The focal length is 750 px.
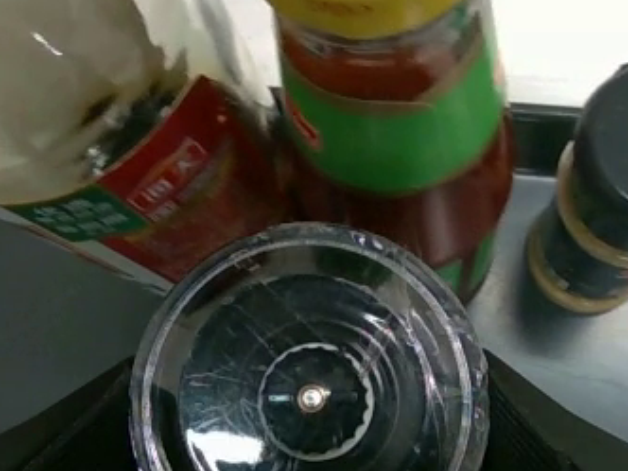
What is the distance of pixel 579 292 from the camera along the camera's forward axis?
22.7 centimetres

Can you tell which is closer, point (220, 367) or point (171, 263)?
point (220, 367)

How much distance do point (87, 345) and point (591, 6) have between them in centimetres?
22.5

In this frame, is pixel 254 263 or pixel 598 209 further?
pixel 598 209

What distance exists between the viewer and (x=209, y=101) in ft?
0.430

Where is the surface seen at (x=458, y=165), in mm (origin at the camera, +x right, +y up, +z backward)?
(26, 12, -134)

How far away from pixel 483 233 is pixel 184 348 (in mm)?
78

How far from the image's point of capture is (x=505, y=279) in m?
0.257

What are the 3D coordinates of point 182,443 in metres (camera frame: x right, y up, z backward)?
(-0.022, -0.035, -0.125)

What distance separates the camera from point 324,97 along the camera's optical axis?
0.114m

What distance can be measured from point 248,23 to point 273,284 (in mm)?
192

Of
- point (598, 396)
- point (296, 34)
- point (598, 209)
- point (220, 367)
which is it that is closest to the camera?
point (296, 34)

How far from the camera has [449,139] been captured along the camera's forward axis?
124 mm

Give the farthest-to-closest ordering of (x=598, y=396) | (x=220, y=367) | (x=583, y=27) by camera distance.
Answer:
(x=583, y=27), (x=598, y=396), (x=220, y=367)

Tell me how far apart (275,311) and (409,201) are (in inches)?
1.32

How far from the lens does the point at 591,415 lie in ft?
0.792

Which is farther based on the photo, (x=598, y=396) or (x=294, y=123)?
(x=598, y=396)

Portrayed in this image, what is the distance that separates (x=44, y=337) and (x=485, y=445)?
20.7 centimetres

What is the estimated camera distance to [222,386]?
12.8cm

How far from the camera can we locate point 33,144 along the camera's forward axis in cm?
11.3

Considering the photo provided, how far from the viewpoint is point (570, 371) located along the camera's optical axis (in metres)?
0.246

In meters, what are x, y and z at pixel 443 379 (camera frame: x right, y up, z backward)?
(0.022, -0.024, -0.122)
